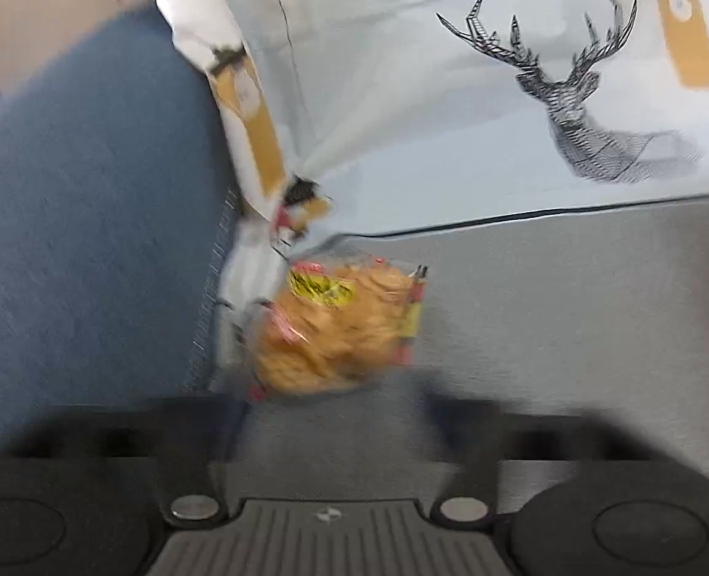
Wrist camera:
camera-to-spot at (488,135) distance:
33.8 cm.
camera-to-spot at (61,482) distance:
5.8 cm.
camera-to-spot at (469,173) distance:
31.9 cm.
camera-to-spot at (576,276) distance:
23.6 cm.
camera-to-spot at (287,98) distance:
36.7 cm.
